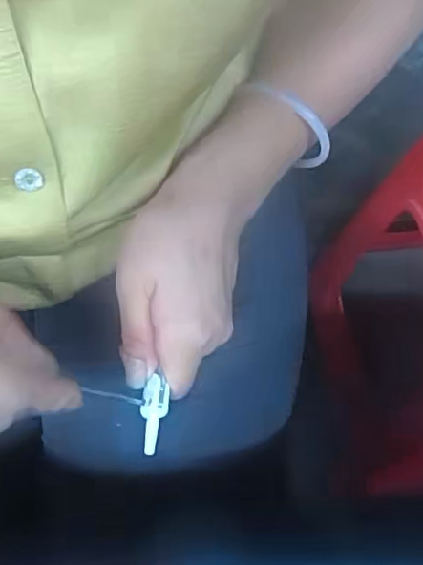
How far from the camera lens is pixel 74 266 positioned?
0.316 meters

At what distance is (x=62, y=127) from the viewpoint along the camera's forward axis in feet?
0.797

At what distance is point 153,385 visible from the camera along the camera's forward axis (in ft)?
0.964

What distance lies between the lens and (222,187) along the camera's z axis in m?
0.289

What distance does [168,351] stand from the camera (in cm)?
28.1

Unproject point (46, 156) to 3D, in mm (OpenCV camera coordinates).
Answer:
(-76, -56, 249)

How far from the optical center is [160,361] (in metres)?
0.287

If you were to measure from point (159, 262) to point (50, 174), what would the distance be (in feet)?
0.221

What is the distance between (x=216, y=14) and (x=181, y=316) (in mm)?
134

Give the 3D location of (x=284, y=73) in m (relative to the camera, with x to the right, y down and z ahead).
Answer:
(0.040, -0.117, 0.324)

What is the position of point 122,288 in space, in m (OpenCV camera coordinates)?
(-0.047, 0.005, 0.284)

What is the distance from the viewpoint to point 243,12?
0.737ft

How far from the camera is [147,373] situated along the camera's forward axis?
11.58 inches

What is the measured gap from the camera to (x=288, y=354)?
13.89 inches
